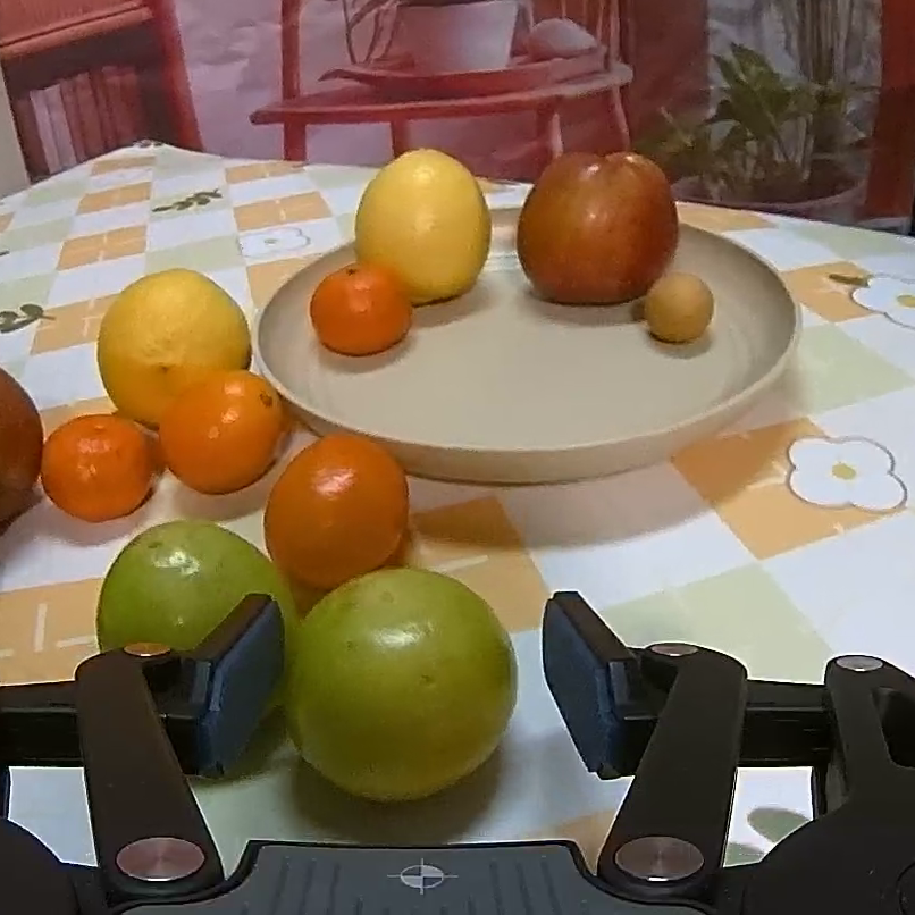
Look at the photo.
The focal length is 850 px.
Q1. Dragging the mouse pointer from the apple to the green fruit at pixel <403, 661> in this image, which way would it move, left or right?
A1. left

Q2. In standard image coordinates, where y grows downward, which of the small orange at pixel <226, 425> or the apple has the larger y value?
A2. the small orange

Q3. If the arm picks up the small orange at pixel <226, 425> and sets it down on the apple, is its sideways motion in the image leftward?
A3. no

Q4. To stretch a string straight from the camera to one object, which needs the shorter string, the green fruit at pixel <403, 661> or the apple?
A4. the green fruit

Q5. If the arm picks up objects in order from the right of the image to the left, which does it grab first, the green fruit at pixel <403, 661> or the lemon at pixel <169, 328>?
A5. the green fruit

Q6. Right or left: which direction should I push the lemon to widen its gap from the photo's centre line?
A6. left

